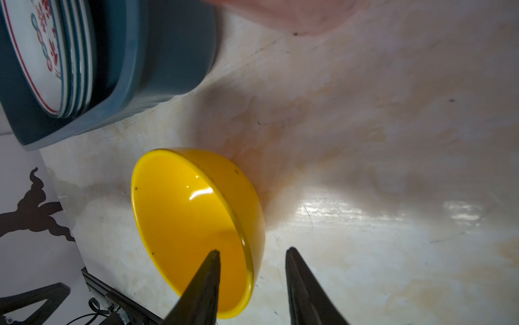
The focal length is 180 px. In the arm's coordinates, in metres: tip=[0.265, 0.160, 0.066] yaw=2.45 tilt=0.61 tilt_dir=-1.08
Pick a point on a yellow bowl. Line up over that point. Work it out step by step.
Yellow bowl: pixel (195, 202)
Spot straight below the gripper: (250, 258)
Gap right in the image: about -0.082 m
Gap up in the image: about -0.008 m (as if seen from straight overhead; perspective puts the point's pixel above the landing spot)
Image right, in the arm's axes = (cos(yaw), sin(yaw)) = (cos(2.45), sin(2.45)) = (-0.770, 0.638)
Image up, in the arm's axes = (-sin(yaw), cos(yaw)) = (-0.638, -0.770)
Move = gap right * image right + gap up * image up = -0.082 * (-0.770, 0.638) + (-0.008) * (-0.638, -0.770) = (0.068, -0.046) m
Target = tip + move = (0.265, 0.160) + (0.068, -0.046) = (0.333, 0.114) m
Length of the move = sqrt(0.068^2 + (-0.046)^2) = 0.082 m
Lined up before moving (within 0.02 m)? 0.082 >= 0.02, so no
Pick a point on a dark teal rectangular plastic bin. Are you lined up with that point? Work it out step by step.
Dark teal rectangular plastic bin: pixel (155, 37)
Spot straight below the gripper: (250, 258)
Gap right in the image: about -0.044 m
Gap up in the image: about 0.100 m
Image right, in the arm's axes = (cos(yaw), sin(yaw)) = (cos(2.45), sin(2.45)) = (-0.770, 0.638)
Image up, in the arm's axes = (-sin(yaw), cos(yaw)) = (-0.638, -0.770)
Move = gap right * image right + gap up * image up = -0.044 * (-0.770, 0.638) + 0.100 * (-0.638, -0.770) = (-0.030, -0.105) m
Target = tip + move = (0.265, 0.160) + (-0.030, -0.105) = (0.235, 0.055) m
Length of the move = sqrt((-0.030)^2 + (-0.105)^2) = 0.109 m
Lined up (within 0.02 m)? 0.109 >= 0.02, so no
